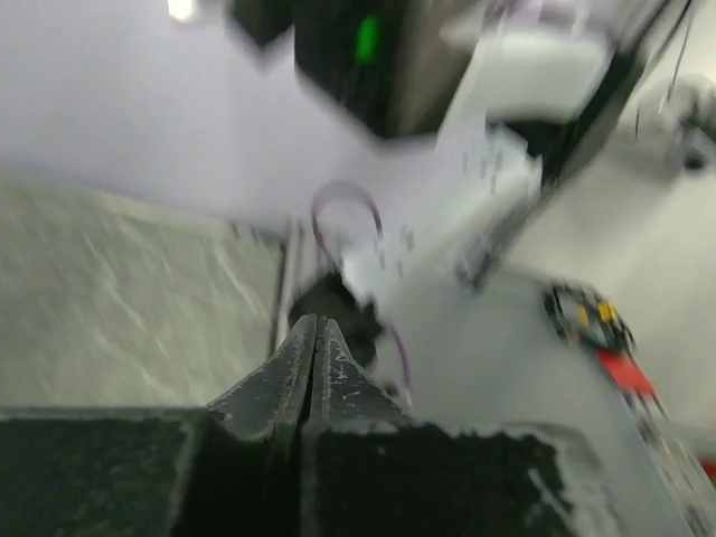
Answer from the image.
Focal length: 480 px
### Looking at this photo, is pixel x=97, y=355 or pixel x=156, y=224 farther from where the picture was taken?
pixel x=156, y=224

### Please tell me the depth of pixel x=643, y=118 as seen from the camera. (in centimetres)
65.2 cm

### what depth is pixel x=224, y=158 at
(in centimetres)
66.0 cm

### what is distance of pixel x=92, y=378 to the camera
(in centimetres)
44.2 cm

